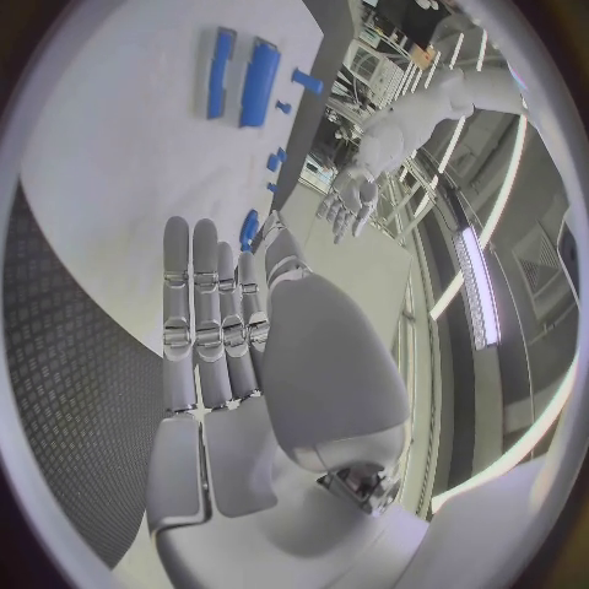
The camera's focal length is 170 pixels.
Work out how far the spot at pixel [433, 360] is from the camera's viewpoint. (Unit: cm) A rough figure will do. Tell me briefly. The distance from the camera to the spot at pixel [433, 360] is 135 centimeters.
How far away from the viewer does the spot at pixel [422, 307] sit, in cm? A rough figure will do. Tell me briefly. The range from the camera to the spot at pixel [422, 307] is 171 centimeters.
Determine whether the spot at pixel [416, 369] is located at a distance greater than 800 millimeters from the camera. Yes.
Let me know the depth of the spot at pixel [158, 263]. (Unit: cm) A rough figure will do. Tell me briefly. In this image, the depth of the spot at pixel [158, 263] is roughly 12 centimeters.
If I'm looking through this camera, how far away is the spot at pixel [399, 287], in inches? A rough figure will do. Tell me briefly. In camera coordinates, the spot at pixel [399, 287] has a depth of 45 inches.
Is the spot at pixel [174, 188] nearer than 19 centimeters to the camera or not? Yes.
